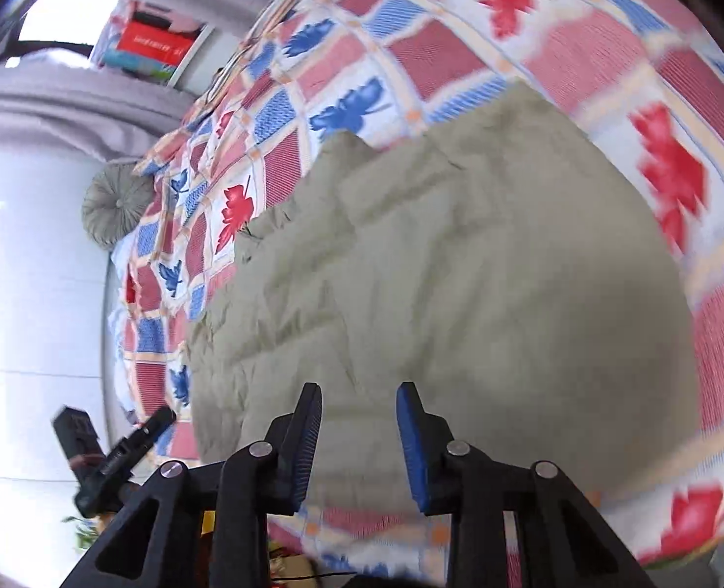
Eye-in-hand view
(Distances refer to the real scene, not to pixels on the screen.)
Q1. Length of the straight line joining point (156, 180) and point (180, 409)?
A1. 75.1 centimetres

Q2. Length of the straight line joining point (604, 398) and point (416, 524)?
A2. 18.3 centimetres

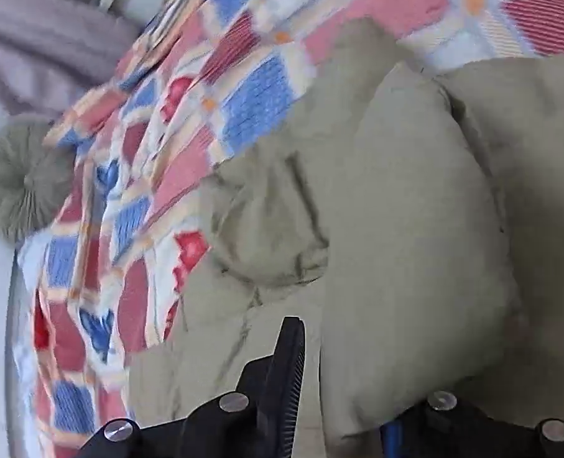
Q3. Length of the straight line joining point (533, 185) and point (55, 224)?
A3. 81.0 centimetres

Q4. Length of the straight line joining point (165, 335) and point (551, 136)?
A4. 43.5 centimetres

